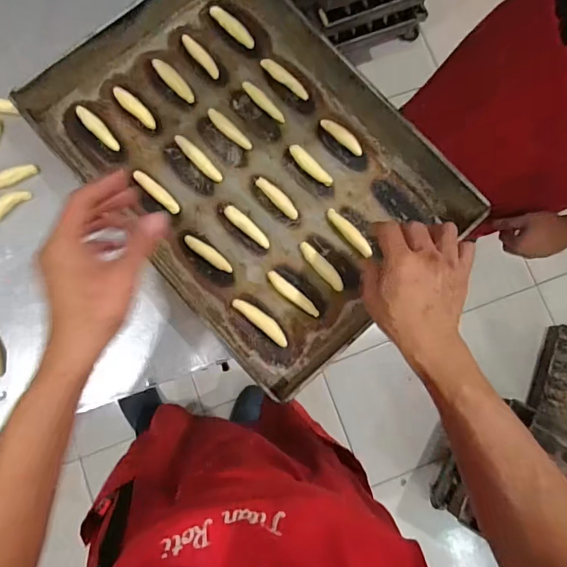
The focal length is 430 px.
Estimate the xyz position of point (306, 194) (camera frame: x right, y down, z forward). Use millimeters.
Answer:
(31, -122, 593)

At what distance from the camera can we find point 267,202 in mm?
582

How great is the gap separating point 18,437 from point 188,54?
1.731 feet

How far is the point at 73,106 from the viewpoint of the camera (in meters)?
0.566

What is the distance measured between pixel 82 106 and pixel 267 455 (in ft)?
1.734

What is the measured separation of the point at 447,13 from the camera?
1.684 metres

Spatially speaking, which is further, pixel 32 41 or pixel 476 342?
pixel 476 342

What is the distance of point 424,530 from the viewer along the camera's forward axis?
4.642 ft

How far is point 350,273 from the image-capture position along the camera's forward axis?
0.588 metres

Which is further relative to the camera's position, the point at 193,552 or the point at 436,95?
the point at 436,95

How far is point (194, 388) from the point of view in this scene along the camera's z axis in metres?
1.400

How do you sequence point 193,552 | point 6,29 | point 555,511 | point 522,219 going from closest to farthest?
1. point 193,552
2. point 555,511
3. point 6,29
4. point 522,219

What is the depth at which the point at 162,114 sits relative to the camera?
0.583 meters

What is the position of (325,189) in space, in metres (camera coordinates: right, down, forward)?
(0.056, -0.130, 0.598)

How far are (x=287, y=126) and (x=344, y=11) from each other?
36.01 inches

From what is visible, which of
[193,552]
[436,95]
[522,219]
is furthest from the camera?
[436,95]

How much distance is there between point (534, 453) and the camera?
1.270ft

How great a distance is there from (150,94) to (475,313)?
126.6 centimetres

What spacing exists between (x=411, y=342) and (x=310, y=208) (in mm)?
244

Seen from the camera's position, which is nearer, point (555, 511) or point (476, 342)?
point (555, 511)

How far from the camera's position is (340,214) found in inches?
23.55

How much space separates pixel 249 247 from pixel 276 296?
75 millimetres

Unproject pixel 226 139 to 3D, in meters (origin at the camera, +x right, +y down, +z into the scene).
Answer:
(-0.080, -0.199, 0.592)
